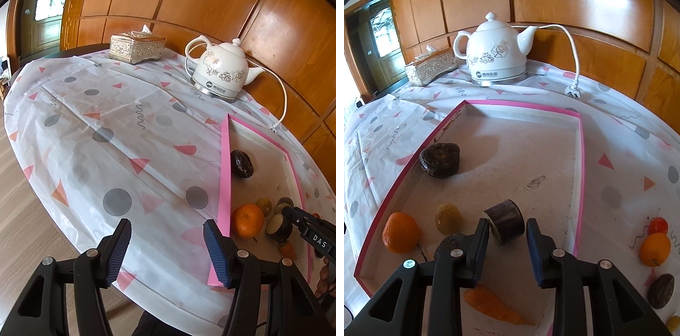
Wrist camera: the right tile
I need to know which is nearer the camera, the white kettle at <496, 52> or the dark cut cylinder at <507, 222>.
The dark cut cylinder.
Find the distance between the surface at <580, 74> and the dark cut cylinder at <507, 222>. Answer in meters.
0.398 m.
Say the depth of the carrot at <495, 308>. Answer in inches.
3.2 in.
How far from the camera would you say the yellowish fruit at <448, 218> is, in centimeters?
12.3 cm.
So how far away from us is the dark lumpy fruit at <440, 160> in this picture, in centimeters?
16.1 cm.
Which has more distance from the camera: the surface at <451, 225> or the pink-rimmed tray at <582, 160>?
The pink-rimmed tray at <582, 160>.
